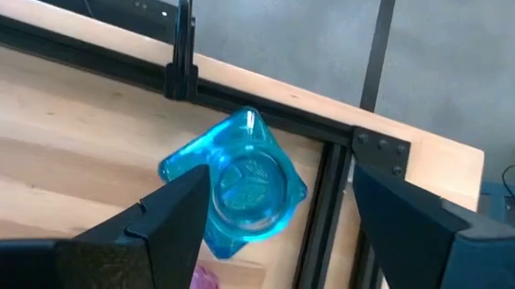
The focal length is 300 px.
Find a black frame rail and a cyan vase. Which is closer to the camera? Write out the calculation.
Black frame rail: pixel (322, 125), depth ≈ 26.5 cm
Cyan vase: pixel (236, 184), depth ≈ 13.0 cm
Comparison: 13.0 < 26.5
Closer to the camera: cyan vase
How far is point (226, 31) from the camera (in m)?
1.175
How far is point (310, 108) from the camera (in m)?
0.278
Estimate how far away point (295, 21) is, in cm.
124.8
